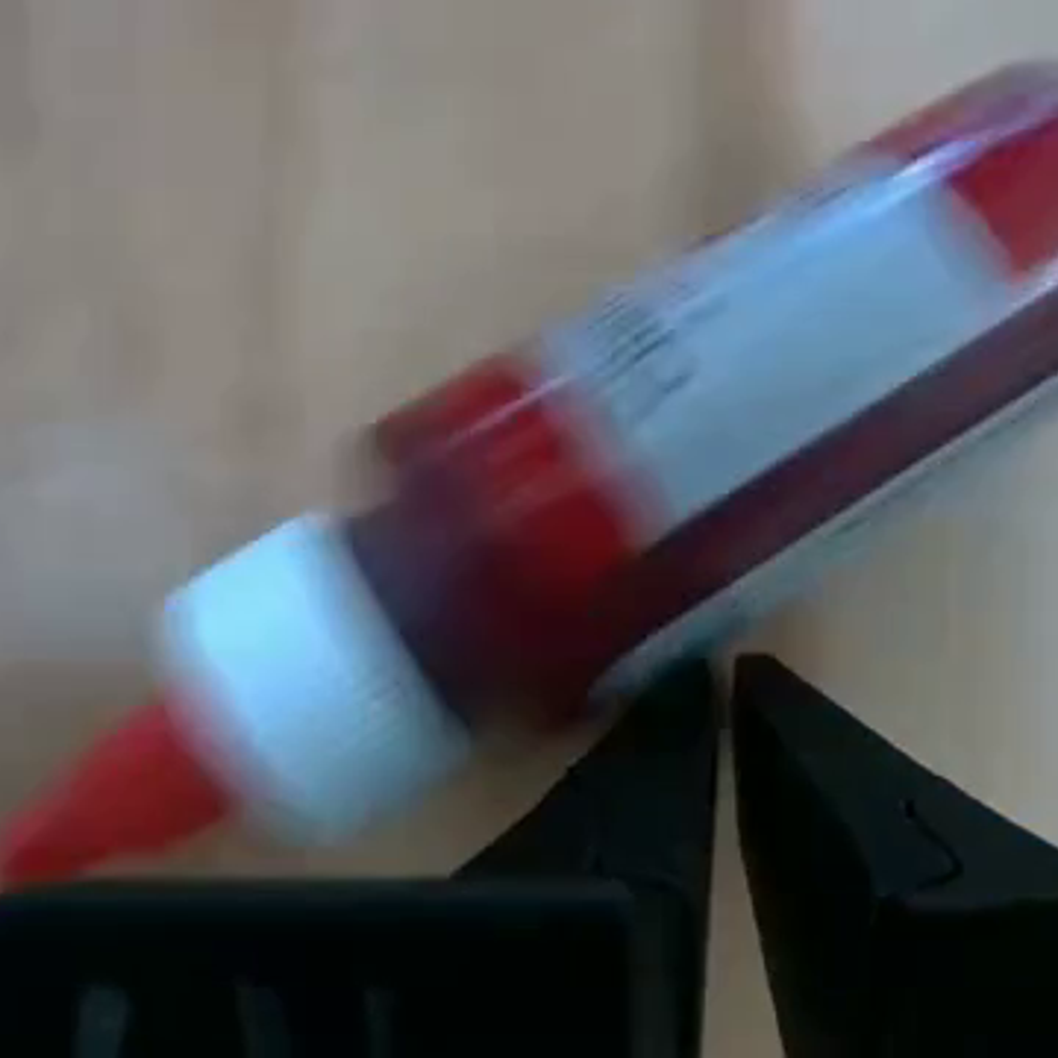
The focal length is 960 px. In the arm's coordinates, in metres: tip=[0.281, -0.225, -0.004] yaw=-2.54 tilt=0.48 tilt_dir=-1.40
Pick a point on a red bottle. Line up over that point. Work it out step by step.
Red bottle: at (645, 468)
Where the gripper would land: (721, 701)
Gap right in the image ≈ -0.017 m
Gap up in the image ≈ 0.021 m
Image right, in the arm's axes = (cos(yaw), sin(yaw)) = (cos(-2.54), sin(-2.54)) = (-0.824, -0.566)
Image up, in the arm's axes = (-sin(yaw), cos(yaw)) = (0.566, -0.824)
Move = gap right × image right + gap up × image up = -0.017 × (-0.824, -0.566) + 0.021 × (0.566, -0.824) = (0.026, -0.008) m
Goal = tip + move = (0.281, -0.225) + (0.026, -0.008) = (0.307, -0.233) m
Length of the move = √(0.026² + (-0.008)²) = 0.027 m
Lined up already (within 0.02 m)? 0.027 ≥ 0.02, so no
